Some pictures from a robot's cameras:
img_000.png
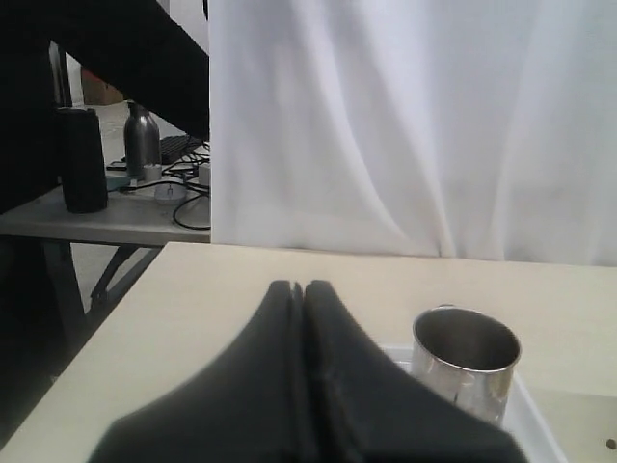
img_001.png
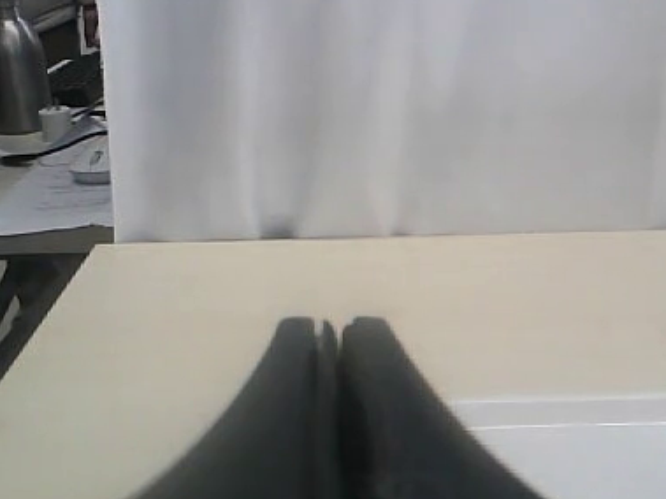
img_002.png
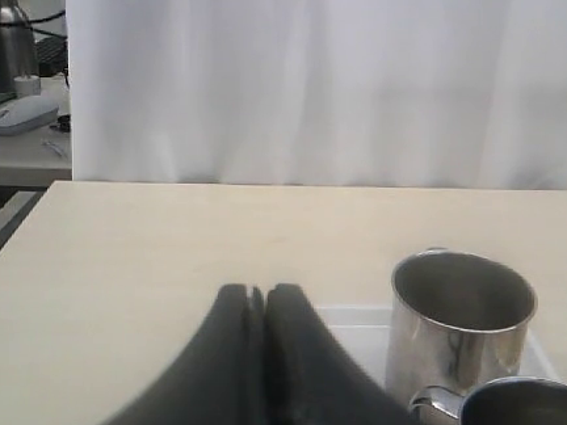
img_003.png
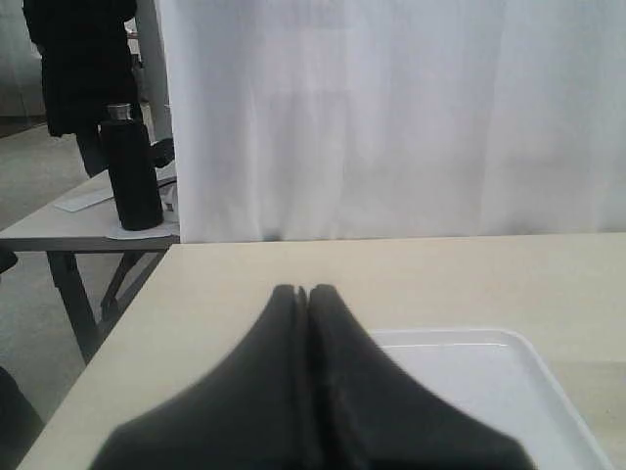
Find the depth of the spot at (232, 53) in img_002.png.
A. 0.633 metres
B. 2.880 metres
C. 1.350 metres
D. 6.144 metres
A. 0.633 metres
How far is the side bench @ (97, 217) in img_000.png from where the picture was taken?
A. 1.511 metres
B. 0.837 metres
B. 0.837 metres
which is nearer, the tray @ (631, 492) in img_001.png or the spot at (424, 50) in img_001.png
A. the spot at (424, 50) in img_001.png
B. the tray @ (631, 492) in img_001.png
B. the tray @ (631, 492) in img_001.png
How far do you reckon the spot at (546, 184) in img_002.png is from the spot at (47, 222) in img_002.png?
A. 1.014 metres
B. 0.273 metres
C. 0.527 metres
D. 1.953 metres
C. 0.527 metres
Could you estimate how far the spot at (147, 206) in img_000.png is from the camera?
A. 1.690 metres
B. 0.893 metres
B. 0.893 metres
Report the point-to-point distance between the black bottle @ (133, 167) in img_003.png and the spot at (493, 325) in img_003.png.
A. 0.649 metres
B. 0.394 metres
A. 0.649 metres
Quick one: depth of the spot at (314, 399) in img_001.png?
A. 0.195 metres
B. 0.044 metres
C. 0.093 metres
C. 0.093 metres
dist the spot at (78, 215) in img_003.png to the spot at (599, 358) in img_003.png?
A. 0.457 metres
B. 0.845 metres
B. 0.845 metres
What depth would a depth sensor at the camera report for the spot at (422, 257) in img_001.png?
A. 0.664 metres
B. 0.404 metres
A. 0.664 metres
